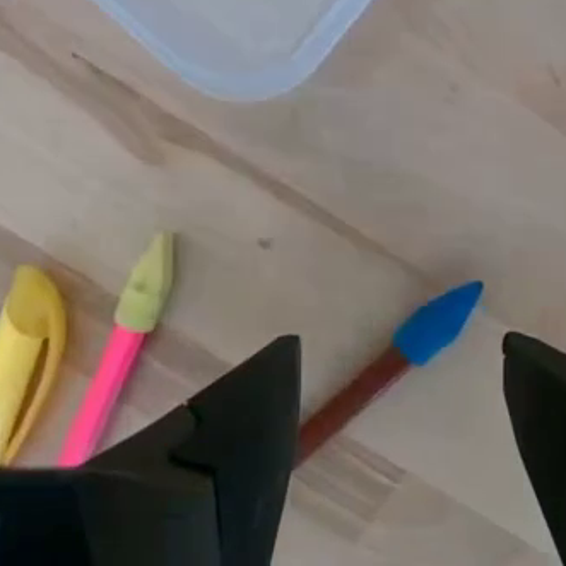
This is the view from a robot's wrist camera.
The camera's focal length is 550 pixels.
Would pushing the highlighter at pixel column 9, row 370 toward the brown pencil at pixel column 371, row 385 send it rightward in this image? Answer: Yes
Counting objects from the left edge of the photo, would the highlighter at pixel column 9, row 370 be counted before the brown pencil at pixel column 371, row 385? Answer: Yes
